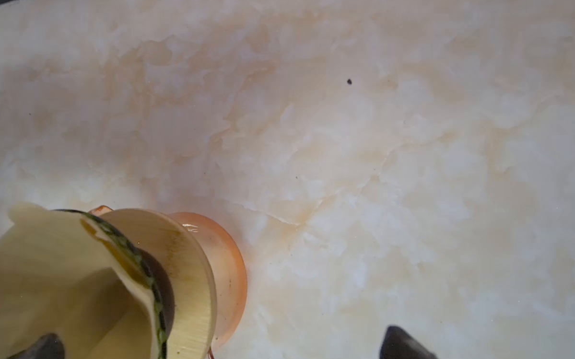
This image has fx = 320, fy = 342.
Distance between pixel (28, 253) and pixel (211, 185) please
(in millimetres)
161
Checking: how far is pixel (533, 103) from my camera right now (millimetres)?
277
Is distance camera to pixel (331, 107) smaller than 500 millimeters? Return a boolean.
True
